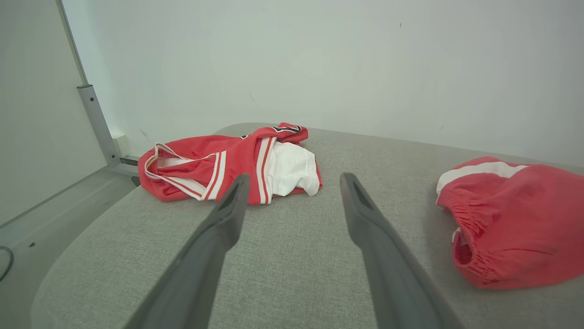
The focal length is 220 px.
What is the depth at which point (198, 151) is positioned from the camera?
15.19 inches

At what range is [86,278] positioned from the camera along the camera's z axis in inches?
8.29

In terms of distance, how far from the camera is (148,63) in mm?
723

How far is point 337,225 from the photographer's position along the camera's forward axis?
0.261 m

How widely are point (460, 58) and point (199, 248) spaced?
2.395 feet

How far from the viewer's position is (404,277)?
2.44 inches

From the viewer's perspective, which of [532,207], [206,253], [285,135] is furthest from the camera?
[285,135]

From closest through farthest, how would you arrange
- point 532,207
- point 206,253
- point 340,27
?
point 206,253, point 532,207, point 340,27

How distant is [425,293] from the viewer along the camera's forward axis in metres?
0.057

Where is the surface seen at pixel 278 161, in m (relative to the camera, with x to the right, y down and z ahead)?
(-0.019, -0.020, 0.310)

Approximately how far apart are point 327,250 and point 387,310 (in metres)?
0.180

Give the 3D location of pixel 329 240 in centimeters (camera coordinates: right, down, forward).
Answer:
(4.1, 7.2, 24.6)

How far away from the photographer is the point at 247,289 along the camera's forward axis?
20.6cm

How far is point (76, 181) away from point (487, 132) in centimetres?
133.7

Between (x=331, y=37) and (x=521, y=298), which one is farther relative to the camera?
(x=331, y=37)

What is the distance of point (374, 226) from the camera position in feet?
0.254

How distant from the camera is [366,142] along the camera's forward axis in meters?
0.456

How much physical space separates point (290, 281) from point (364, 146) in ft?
1.004

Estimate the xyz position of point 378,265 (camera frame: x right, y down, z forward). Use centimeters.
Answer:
(2.7, 2.9, 7.0)

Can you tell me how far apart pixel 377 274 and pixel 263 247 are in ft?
0.609

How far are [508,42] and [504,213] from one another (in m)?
0.559

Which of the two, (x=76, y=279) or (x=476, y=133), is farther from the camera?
(x=476, y=133)
